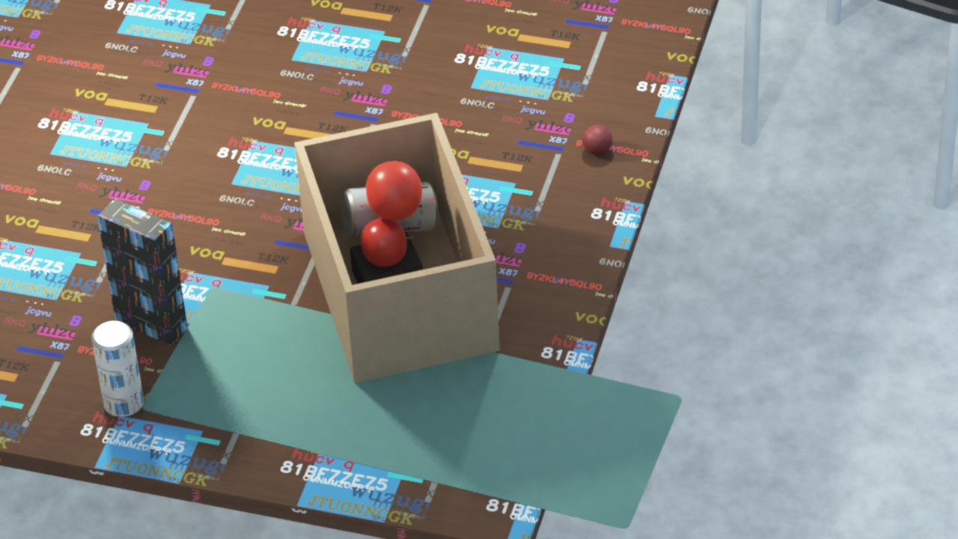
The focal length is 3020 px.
The ball at (597, 139) is at a depth of 4.27 m.
The box at (143, 271) is at a depth of 3.99 m.
The point at (434, 193) is at a depth of 4.12 m.
The can at (117, 368) is at a depth of 3.91 m.
The point at (160, 22) is at a depth of 4.55 m.
